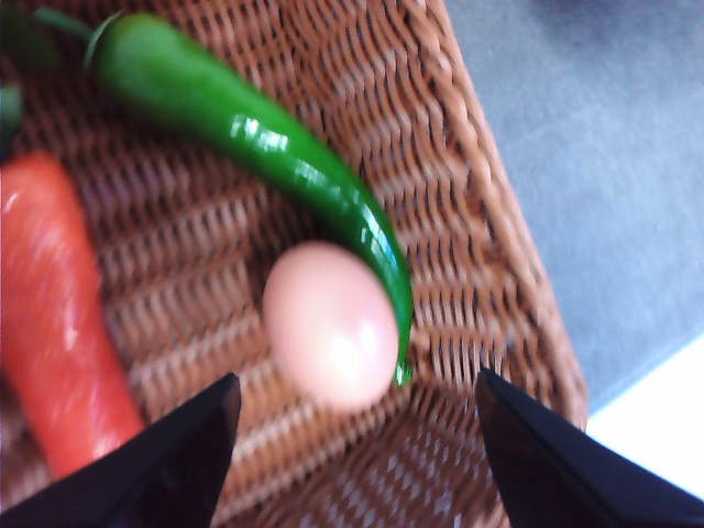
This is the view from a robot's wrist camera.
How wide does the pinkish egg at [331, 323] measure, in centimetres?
roughly 4.5 centimetres

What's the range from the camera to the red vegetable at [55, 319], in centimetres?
roughly 14.6 centimetres

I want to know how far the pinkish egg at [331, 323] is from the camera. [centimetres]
roughly 16.5 centimetres

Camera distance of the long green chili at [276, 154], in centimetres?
roughly 16.6 centimetres

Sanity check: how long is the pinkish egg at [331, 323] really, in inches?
roughly 2.5 inches

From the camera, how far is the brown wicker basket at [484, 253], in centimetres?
roughly 18.3 centimetres

